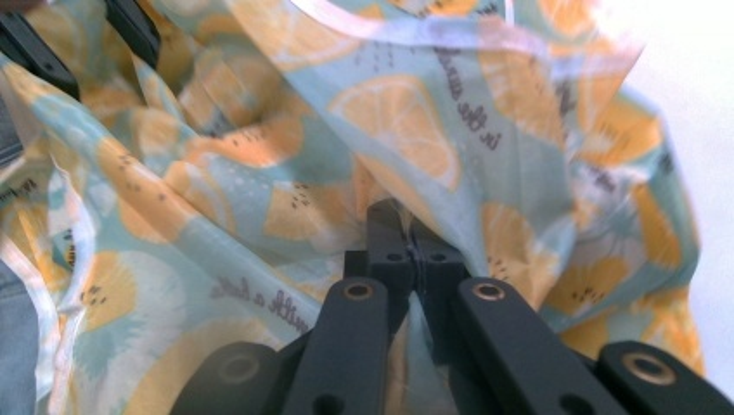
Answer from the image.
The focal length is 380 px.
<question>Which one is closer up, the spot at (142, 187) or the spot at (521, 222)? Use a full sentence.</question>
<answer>Of the two, the spot at (142, 187) and the spot at (521, 222), the one nearest the camera is the spot at (521, 222).</answer>
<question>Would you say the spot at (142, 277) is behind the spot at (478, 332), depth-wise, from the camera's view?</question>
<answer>yes</answer>
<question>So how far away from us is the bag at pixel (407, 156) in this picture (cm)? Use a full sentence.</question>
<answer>The estimated depth of the bag at pixel (407, 156) from the camera is 9.8 centimetres.</answer>
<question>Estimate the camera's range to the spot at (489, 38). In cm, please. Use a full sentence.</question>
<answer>Seen from the camera, the spot at (489, 38) lies at a depth of 10.5 centimetres.</answer>
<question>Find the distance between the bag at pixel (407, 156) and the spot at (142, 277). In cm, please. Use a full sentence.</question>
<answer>In the real scene, the bag at pixel (407, 156) and the spot at (142, 277) are separated by 9.4 centimetres, point to point.</answer>
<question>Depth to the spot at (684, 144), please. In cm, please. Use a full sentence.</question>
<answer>The camera sees the spot at (684, 144) at a depth of 21.8 centimetres.</answer>
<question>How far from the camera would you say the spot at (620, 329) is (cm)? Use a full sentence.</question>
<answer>In camera coordinates, the spot at (620, 329) has a depth of 12.2 centimetres.</answer>
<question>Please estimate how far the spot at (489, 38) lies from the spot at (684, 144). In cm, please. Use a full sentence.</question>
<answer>The 3D distance between the spot at (489, 38) and the spot at (684, 144) comes to 19.0 centimetres.</answer>
